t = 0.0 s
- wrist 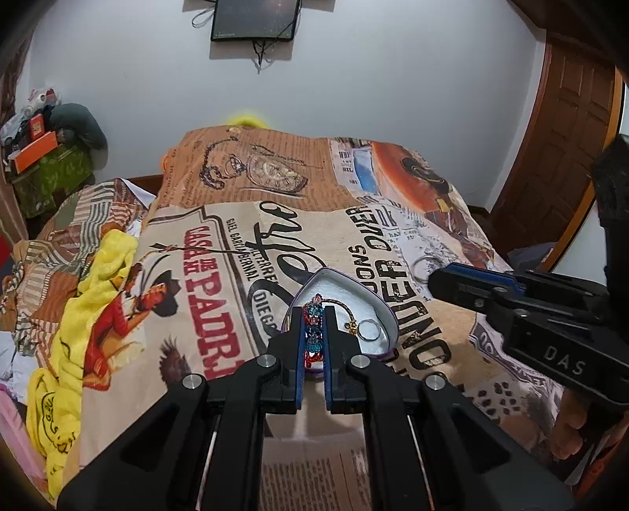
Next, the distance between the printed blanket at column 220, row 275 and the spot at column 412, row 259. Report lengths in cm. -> 24.1 centimeters
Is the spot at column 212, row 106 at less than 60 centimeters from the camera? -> no
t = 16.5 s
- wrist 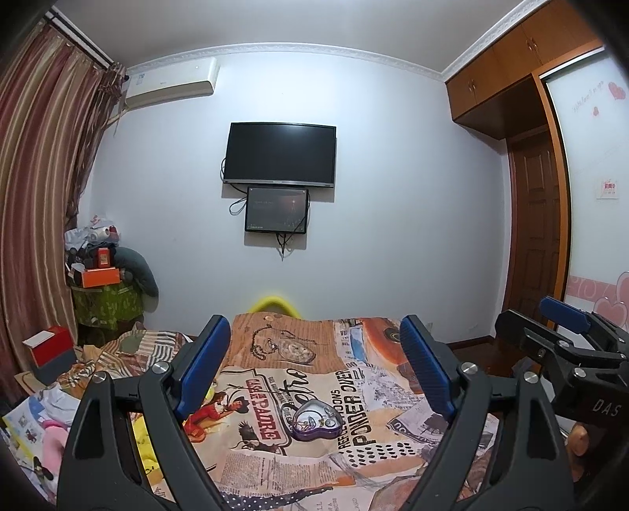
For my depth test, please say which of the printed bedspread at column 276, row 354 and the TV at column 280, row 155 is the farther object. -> the TV
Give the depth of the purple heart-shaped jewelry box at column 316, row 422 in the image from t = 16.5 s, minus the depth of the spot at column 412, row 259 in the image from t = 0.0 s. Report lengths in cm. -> 8.7 centimeters
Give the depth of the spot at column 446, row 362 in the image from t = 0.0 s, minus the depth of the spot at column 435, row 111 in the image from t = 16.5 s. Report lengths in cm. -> -145.8 centimeters
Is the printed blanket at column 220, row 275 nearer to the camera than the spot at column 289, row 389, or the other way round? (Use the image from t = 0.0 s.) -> the spot at column 289, row 389
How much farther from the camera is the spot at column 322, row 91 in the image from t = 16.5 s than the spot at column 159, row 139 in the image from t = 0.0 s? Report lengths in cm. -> 49.7 centimeters
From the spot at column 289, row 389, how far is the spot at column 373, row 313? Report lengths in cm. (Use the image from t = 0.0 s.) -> 15.7 centimeters
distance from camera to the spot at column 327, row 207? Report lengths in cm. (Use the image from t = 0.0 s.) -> 41.7 centimeters
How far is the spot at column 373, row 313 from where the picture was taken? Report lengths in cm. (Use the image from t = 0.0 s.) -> 21.2 centimeters
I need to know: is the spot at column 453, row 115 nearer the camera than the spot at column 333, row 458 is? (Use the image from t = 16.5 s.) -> no
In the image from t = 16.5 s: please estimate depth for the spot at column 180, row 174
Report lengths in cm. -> 147.6 centimeters
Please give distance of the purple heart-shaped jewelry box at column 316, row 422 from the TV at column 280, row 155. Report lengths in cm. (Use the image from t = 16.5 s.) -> 147.0 centimeters
